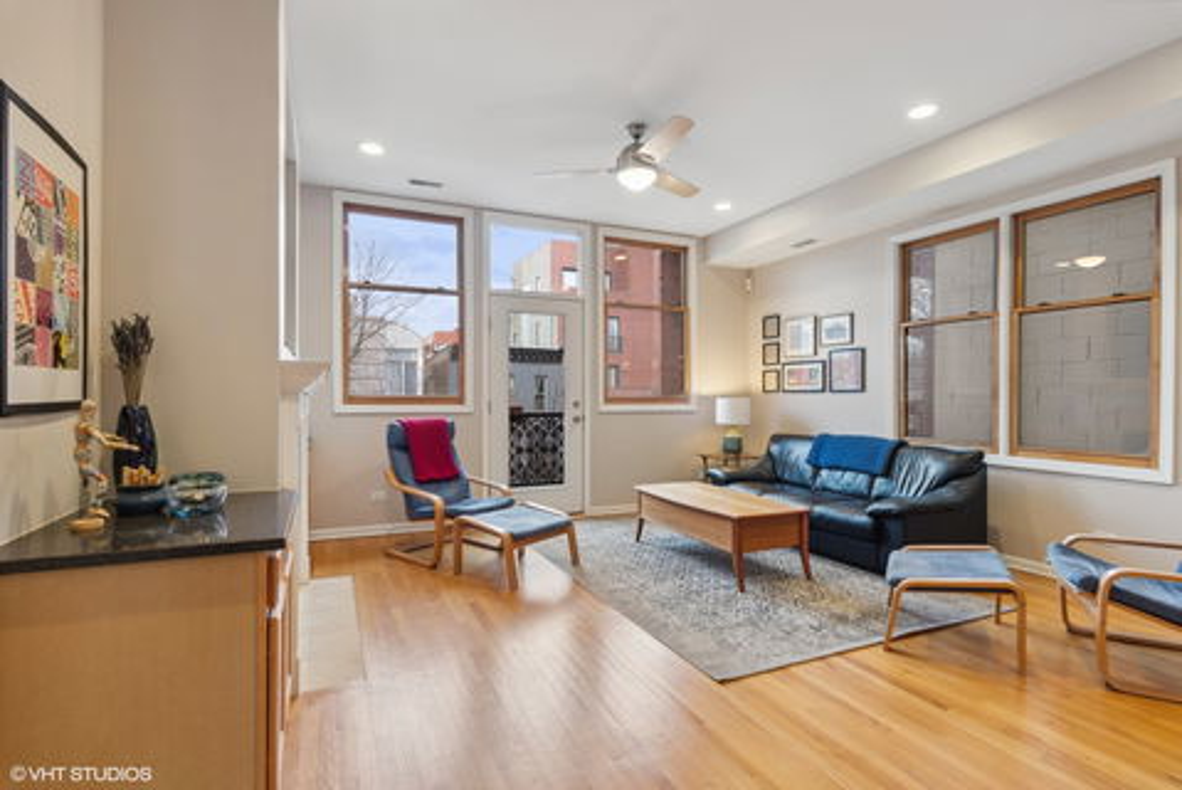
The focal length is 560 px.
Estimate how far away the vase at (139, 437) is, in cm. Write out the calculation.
Edge pixels: (121, 405), (121, 483)
True size ≈ 26.7 cm
Apparent size = 483 - 405 = 78 px
Distance from the camera = focal length · true size / apparent size = 560 · 26.7 / 78 = 191.7 cm
